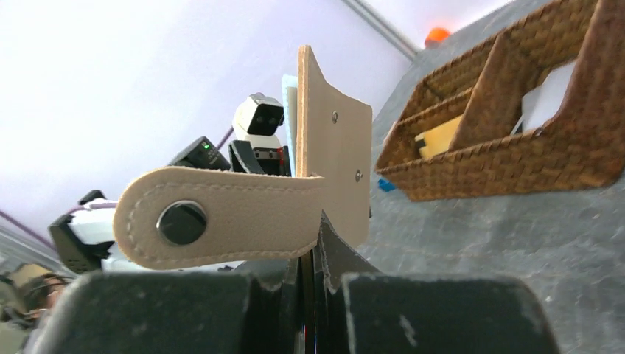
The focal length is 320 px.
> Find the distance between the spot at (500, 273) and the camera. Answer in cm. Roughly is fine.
29 centimetres.
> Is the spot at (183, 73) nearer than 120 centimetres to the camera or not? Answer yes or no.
Yes.
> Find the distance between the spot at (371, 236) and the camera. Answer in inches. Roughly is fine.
21 inches.
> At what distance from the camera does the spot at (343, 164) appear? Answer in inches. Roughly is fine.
6 inches.
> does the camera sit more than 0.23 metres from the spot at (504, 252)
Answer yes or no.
Yes.
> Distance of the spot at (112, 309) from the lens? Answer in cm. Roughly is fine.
3 centimetres.
